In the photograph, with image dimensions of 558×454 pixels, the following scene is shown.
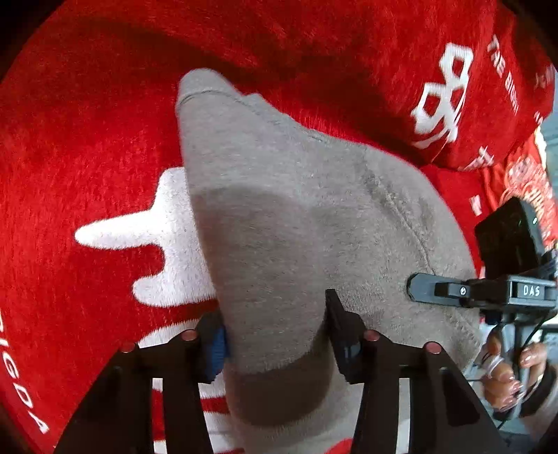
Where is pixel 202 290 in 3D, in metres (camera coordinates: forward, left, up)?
(0.129, 0.051, -0.034)

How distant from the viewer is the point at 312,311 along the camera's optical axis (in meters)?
0.107

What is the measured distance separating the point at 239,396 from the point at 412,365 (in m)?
0.086

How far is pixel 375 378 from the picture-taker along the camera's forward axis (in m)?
0.057

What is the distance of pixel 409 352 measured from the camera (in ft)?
0.225

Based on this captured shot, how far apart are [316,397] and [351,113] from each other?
0.803 feet

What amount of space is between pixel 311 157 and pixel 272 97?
0.069 m

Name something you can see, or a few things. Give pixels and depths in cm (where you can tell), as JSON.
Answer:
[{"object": "red blanket", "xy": [87, 147]}, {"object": "grey garment", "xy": [296, 217], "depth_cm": 12.8}]

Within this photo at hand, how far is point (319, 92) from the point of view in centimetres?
16.0

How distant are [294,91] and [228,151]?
0.099m

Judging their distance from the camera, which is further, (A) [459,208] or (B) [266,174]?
(A) [459,208]

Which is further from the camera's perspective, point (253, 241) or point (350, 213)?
point (350, 213)

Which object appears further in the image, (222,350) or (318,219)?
(318,219)

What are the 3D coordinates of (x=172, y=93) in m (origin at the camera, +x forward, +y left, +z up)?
(0.124, 0.085, 0.112)

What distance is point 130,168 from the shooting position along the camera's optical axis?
13.1 cm

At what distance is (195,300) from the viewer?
0.128m

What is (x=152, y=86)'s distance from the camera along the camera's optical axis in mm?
110

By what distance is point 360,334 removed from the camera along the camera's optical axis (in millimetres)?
84
